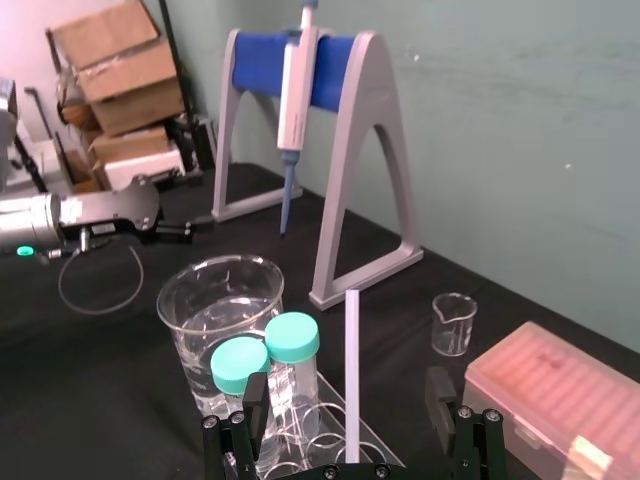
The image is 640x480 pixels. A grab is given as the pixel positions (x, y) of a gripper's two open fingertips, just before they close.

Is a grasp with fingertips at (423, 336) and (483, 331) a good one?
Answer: Yes

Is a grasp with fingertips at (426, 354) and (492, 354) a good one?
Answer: No

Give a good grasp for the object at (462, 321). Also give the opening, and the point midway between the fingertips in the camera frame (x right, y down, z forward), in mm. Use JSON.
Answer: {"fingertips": [[420, 323], [484, 336]], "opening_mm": 60, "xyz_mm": [124, 81, 381]}

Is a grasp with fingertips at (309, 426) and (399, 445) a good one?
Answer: Yes

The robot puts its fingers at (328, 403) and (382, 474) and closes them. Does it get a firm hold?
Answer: No

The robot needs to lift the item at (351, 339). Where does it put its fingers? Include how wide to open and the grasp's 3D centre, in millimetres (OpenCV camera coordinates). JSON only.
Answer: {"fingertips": [[323, 354], [380, 356]], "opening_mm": 30, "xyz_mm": [15, 57, 205]}

